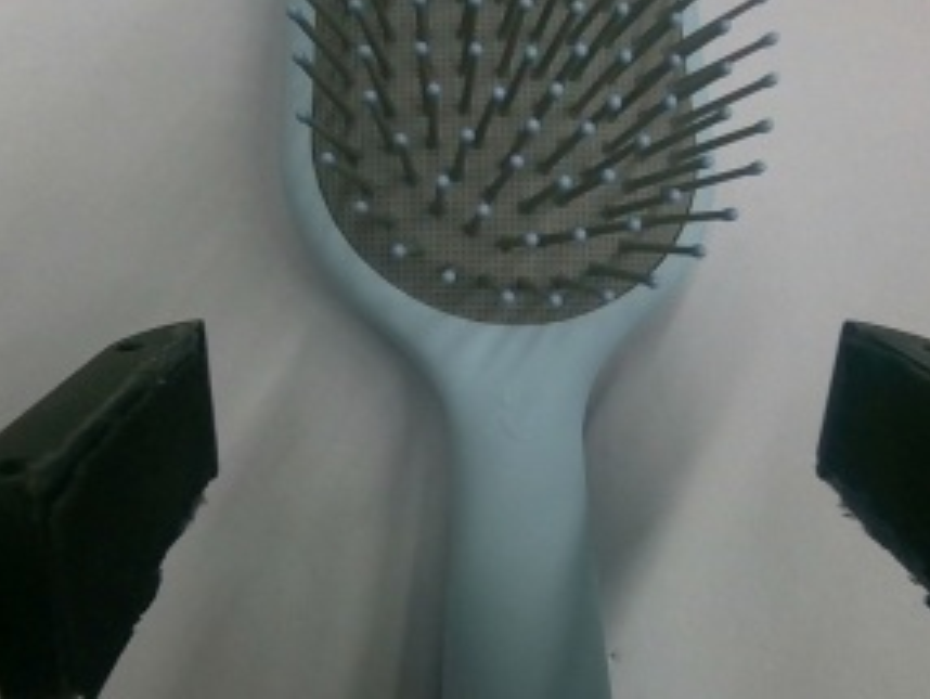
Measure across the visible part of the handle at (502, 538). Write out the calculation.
Physical size ≈ 2.0 cm
Endpoints: (453, 538), (586, 538)
Size in pixels = 586 - 453 = 133 px
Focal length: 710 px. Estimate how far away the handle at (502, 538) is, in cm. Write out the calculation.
Depth = focal length × physical size / size in pixels = 710 × 2.0 / 133 = 10.7 cm
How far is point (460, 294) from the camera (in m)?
0.10
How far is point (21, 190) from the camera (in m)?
0.12
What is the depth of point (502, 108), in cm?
9.4
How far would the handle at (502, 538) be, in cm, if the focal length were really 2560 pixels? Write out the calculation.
Depth = focal length × physical size / size in pixels = 2560 × 2.0 / 133 = 38.5 cm
